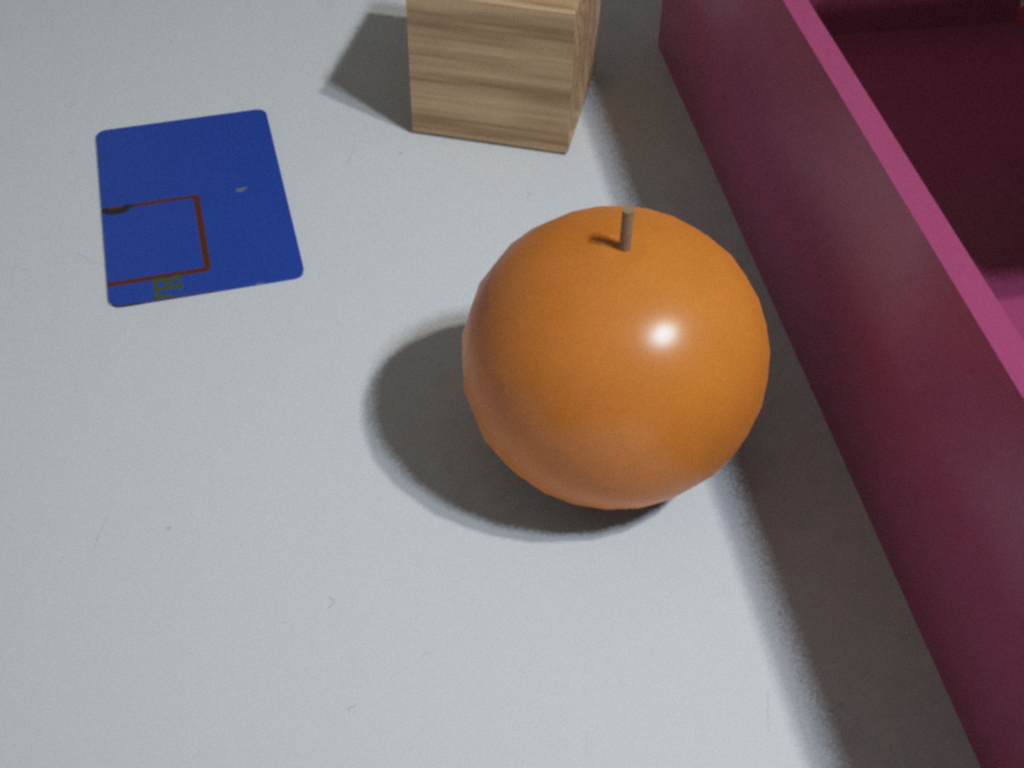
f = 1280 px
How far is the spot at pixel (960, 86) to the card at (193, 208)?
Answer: approx. 25.5 cm
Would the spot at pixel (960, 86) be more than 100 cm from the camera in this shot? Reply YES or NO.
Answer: NO
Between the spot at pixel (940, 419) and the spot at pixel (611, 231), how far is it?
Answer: approx. 7.9 cm
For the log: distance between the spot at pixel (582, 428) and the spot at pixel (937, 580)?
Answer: approx. 8.2 cm
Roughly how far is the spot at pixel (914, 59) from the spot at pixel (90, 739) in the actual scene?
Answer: approx. 34.2 cm
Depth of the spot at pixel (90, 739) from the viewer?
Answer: approx. 26.0 cm
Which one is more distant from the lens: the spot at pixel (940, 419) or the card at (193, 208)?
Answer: the card at (193, 208)
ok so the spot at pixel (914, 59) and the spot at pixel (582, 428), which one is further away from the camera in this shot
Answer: the spot at pixel (914, 59)
